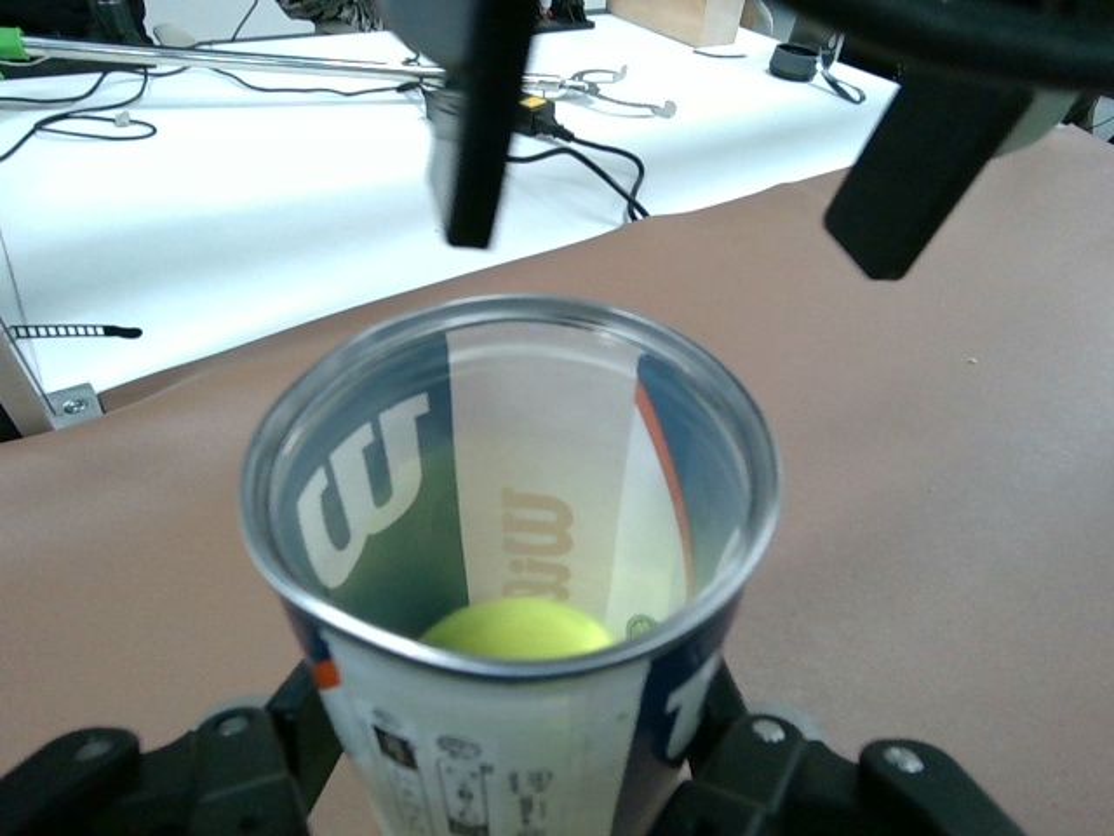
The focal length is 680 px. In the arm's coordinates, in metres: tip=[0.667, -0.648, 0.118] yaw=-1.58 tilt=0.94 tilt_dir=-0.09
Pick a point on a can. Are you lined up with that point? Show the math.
Can: pixel (740, 521)
Where the gripper would land if lowered vertically: below the image
Offset right in the image ≈ 0.034 m
Offset up in the image ≈ -0.010 m (measured parallel to the ground, though from here the point appears above the landing spot)
Image right, in the arm's axes = (cos(yaw), sin(yaw)) = (cos(-1.58), sin(-1.58)) = (-0.009, -1.000)
Image up, in the arm's axes = (-sin(yaw), cos(yaw)) = (1.000, -0.009)
Move = offset right · image right + offset up · image up = 0.034 · (-0.009, -1.000) + (-0.010) · (1.000, -0.009) = (-0.010, -0.034) m
Goal = tip + move = (0.667, -0.648) + (-0.010, -0.034) = (0.657, -0.682) m
Distance to move = √((-0.010)² + (-0.034)²) = 0.035 m
Lined up (within 0.02 m)? 0.035 ≥ 0.02, so no
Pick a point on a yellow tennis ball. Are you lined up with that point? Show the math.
Yellow tennis ball: pixel (519, 627)
Where the gripper would land if lowered vertically: below the image
Offset right in the image ≈ 0.000 m
Offset up in the image ≈ 0.014 m
Image right, in the arm's axes = (cos(yaw), sin(yaw)) = (cos(-1.58), sin(-1.58)) = (-0.009, -1.000)
Image up, in the arm's axes = (-sin(yaw), cos(yaw)) = (1.000, -0.009)
Move = offset right · image right + offset up · image up = 0.000 · (-0.009, -1.000) + 0.014 · (1.000, -0.009) = (0.014, 0.000) m
Goal = tip + move = (0.667, -0.648) + (0.014, 0.000) = (0.681, -0.648) m
Distance to move = √(0.014² + 0.000²) = 0.014 m
Lined up (within 0.02 m)? 0.014 < 0.02, so yes
